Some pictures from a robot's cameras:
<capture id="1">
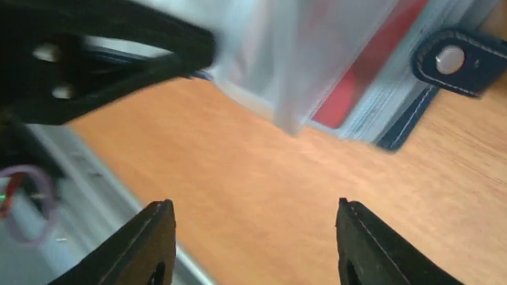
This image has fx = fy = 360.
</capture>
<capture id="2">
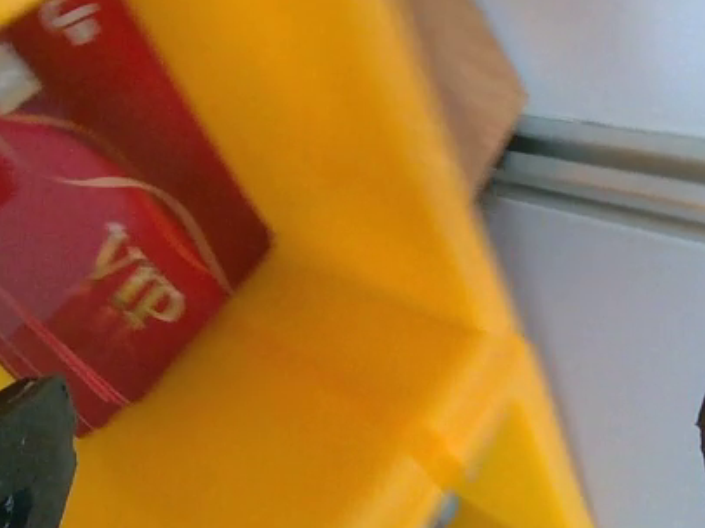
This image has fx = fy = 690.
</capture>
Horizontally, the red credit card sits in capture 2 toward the left.
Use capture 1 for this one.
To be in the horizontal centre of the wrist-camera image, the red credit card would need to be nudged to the left.
